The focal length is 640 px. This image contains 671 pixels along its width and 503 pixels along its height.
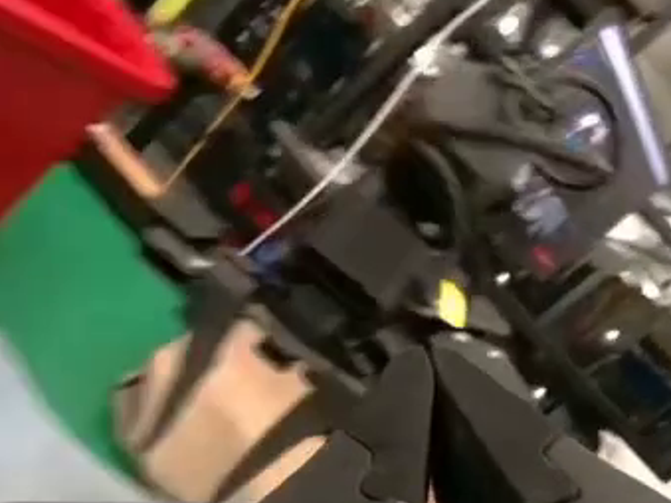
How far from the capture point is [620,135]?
44.64 inches

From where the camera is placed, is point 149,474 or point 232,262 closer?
point 232,262

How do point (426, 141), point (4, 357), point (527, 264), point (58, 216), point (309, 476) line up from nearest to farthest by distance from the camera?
1. point (309, 476)
2. point (426, 141)
3. point (4, 357)
4. point (58, 216)
5. point (527, 264)

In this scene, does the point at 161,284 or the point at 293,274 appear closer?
the point at 293,274

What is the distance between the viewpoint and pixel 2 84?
38.2 cm

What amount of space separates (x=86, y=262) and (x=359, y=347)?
1.320 feet

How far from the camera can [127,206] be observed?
2.434 feet

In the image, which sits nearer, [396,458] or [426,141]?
[396,458]

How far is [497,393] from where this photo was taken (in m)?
0.083

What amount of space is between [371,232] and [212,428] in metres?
0.300

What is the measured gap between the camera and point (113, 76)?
41.7cm

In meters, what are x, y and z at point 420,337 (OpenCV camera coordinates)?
(0.038, 0.039, 0.287)

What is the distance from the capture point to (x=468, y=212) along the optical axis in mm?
298

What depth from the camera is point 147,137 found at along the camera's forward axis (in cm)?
232.7

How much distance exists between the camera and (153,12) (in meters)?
2.045

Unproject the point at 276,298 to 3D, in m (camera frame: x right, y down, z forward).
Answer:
(-0.028, 0.022, 0.300)

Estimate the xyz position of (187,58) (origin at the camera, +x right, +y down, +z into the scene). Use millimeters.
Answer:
(-468, -608, 2038)

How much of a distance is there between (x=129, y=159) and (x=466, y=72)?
69.0cm

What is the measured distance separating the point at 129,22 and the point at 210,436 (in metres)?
0.316

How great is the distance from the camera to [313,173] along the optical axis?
1124 mm

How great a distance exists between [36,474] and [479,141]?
0.325m

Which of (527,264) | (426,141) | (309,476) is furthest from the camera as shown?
(527,264)

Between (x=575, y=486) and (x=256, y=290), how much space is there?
0.802ft
